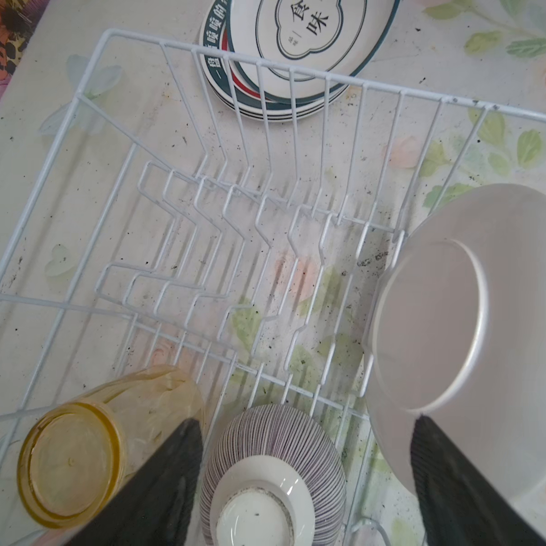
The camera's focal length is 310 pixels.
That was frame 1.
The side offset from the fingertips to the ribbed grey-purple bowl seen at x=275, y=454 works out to 0.8in to the left.
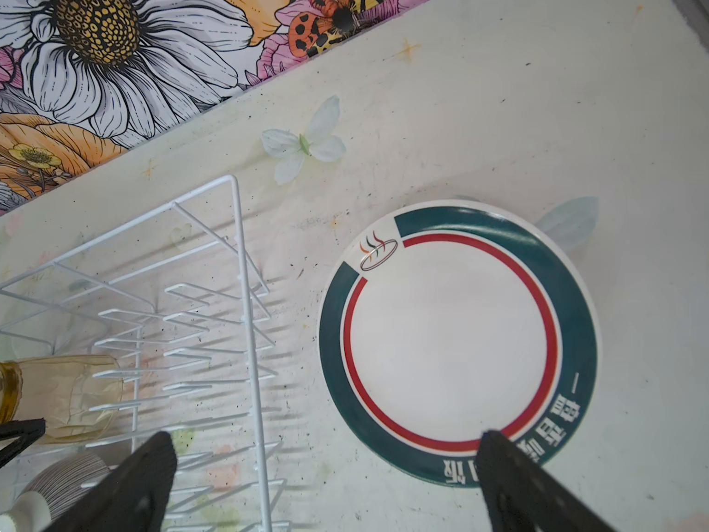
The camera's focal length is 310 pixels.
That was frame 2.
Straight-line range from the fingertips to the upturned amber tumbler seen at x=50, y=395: 12.1in.
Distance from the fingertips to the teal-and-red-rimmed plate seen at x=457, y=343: 6.6in.
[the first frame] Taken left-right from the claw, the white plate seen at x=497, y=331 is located 3.4in to the right.
